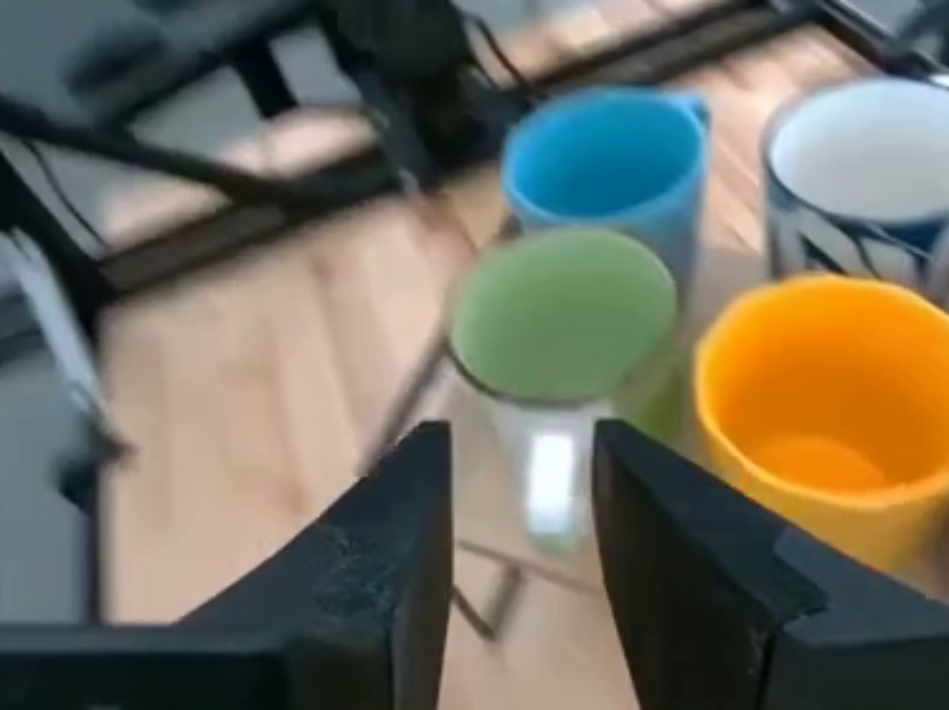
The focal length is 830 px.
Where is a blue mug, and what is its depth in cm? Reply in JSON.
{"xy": [607, 148], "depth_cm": 40.2}
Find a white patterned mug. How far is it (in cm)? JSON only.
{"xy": [884, 148], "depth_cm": 31.2}
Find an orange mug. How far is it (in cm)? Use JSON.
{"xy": [846, 376], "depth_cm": 31.0}
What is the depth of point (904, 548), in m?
0.265
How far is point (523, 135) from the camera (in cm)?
38.7
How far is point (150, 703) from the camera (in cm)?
3.5
